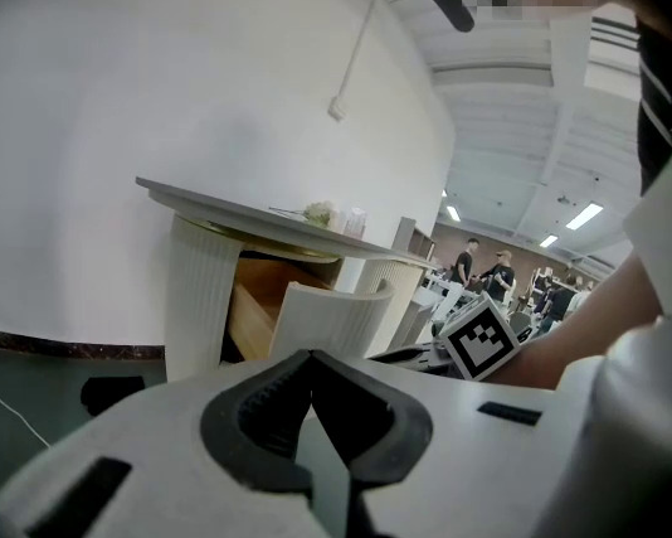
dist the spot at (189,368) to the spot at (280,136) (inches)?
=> Approximately 33.9 inches.
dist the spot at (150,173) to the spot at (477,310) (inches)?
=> Approximately 33.3 inches.
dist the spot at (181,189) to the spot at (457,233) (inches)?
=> Approximately 275.7 inches.
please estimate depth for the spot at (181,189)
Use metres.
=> It's roughly 0.140 metres from the lens.
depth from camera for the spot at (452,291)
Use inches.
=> I'd estimate 136.9 inches.
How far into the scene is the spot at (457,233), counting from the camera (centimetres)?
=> I'd estimate 570.3 centimetres.
